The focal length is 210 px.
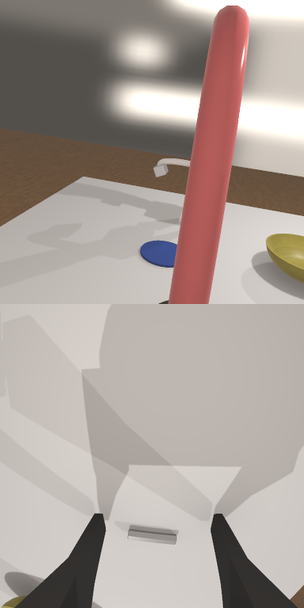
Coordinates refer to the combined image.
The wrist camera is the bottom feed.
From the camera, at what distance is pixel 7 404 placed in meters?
0.10

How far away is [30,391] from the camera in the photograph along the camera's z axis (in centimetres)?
9.3

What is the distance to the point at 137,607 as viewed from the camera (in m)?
0.19

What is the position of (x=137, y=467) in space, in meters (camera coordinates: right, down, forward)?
(-0.008, 0.006, 0.110)

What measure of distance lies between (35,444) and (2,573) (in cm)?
23.1

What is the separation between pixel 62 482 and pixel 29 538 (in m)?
0.08

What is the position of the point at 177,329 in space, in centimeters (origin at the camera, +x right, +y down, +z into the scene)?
(1.1, -5.5, 7.9)

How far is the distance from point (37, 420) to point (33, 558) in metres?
0.14

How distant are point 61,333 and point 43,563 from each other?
193 mm

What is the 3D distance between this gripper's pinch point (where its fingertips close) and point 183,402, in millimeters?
72

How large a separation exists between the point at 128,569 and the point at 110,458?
0.10 meters

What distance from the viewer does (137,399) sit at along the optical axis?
94 mm

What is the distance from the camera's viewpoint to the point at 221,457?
105 mm

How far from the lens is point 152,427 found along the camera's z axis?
100 mm

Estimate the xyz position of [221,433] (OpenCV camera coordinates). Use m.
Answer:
(0.035, -0.011, 0.099)

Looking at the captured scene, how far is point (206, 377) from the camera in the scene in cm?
8.8

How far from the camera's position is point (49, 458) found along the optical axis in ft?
0.36

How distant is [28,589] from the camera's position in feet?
0.67

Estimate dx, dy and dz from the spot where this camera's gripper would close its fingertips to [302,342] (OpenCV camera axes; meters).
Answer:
(0.072, -0.098, -0.048)

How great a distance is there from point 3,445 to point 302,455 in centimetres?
18.4
